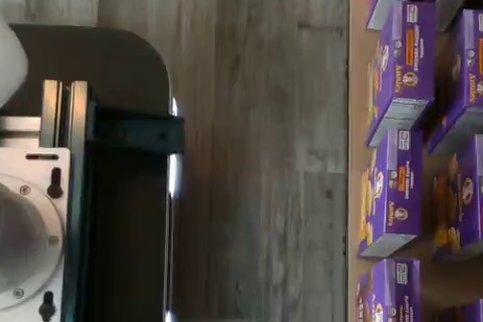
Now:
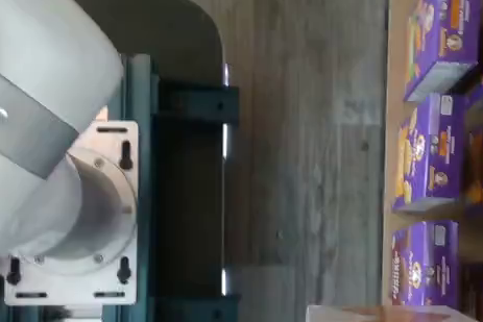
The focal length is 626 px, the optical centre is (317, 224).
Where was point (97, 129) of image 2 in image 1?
[26, 156]
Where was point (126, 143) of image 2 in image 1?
[57, 170]
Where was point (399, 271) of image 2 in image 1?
[362, 317]
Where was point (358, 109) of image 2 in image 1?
[321, 158]
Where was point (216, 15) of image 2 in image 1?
[176, 66]
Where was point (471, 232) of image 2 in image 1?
[441, 279]
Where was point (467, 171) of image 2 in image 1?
[433, 214]
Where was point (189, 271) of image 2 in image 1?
[127, 312]
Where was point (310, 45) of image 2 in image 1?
[271, 95]
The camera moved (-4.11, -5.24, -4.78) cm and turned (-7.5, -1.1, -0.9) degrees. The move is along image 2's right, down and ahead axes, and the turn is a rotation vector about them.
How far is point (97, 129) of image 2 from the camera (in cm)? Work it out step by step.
In image 1: (26, 156)
Lens distortion: small
With the camera's turn undone = (26, 156) rotated by (7.5, 1.1, 0.9) degrees = (36, 68)
Parallax in x = 36 - 97 = -61 px
Pixels from centre = 36 - 317 = -281 px
Depth = (focal length * move right - pixels from centre * move ahead) / parallax = (626 * (-4.11) - (-281) * (-4.78)) / (-61) = (-2572.86 - 1343.18) / (-61) = -3916.04 / (-61) = 64.2 cm
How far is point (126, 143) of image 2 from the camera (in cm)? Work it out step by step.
In image 1: (57, 170)
Lens distortion: small
With the camera's turn undone = (57, 170) rotated by (7.5, 1.1, 0.9) degrees = (67, 83)
Parallax in y = 83 - 143 = -60 px
Pixels from centre = 83 - 224 = -141 px
Depth = (focal length * move down - pixels from centre * move ahead) / parallax = (626 * (-5.24) - (-141) * (-4.78)) / (-60) = (-3280.24 - 673.98) / (-60) = -3954.22 / (-60) = 65.9 cm
